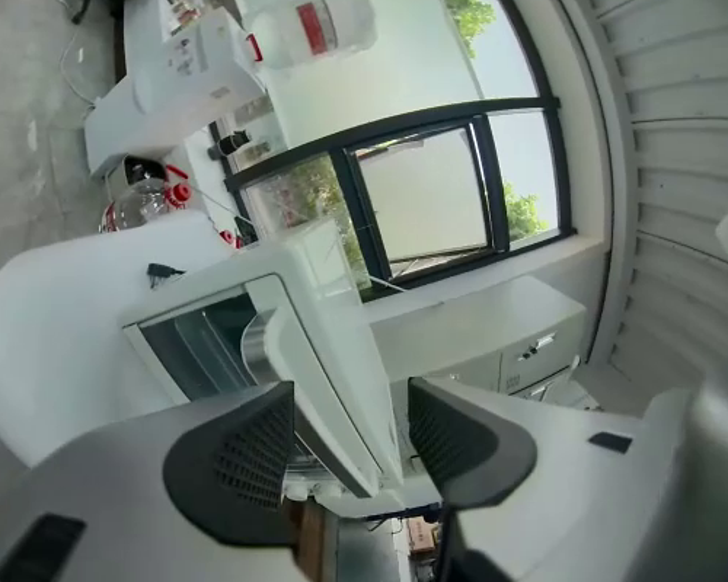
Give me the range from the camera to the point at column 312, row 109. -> 1.011 meters
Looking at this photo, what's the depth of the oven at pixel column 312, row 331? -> 0.169 meters
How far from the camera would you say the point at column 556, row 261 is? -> 1.085 meters
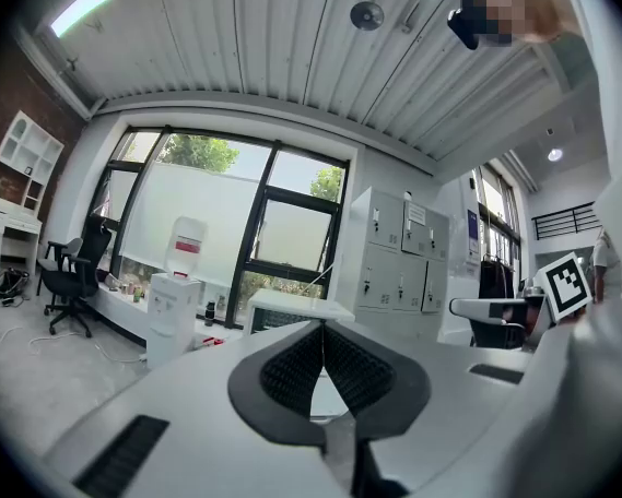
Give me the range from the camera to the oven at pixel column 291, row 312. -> 0.601 meters
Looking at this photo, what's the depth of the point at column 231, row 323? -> 1.547 meters
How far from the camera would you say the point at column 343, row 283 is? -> 1.333 meters
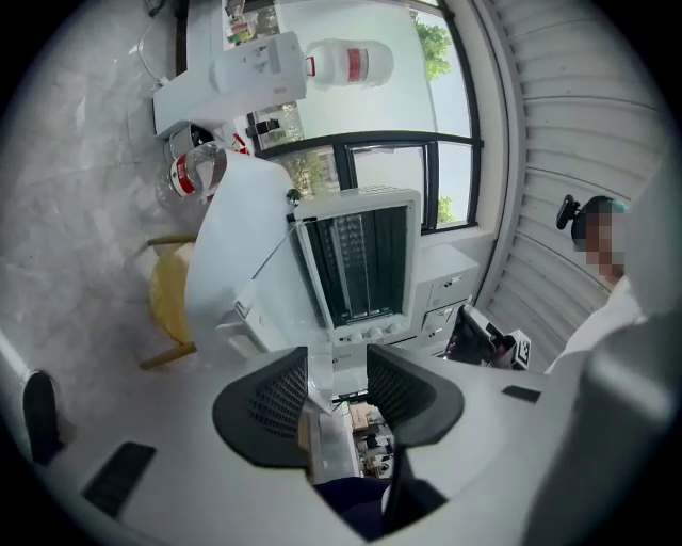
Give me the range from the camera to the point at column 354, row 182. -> 1.251 meters
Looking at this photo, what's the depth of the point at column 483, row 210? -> 1.450 meters
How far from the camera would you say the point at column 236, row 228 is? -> 0.148 meters
